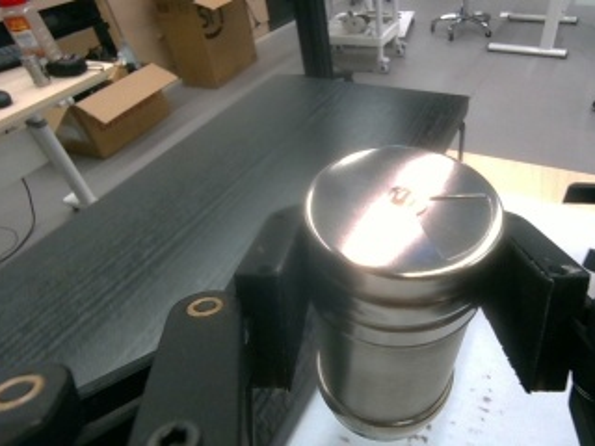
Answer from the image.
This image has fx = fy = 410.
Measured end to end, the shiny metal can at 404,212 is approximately 3 inches.
